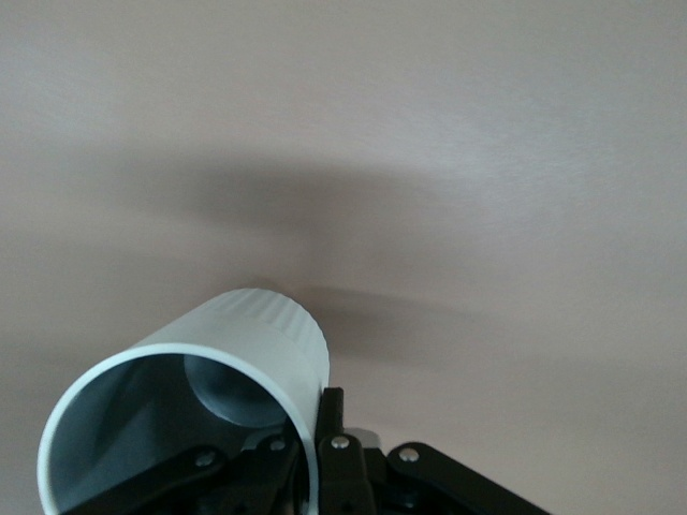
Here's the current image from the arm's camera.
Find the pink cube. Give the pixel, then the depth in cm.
I can't see the pink cube here.
what is distance of the spot at (315, 401) to the camera
Use a full sentence.
Along the camera's viewing axis, the spot at (315, 401) is 13.8 cm out.
cup visible?
Yes.
Work out how far the spot at (608, 216) is from the camera's viewpoint. Use a full sentence.
The z-distance from the camera to the spot at (608, 216) is 21.1 cm.
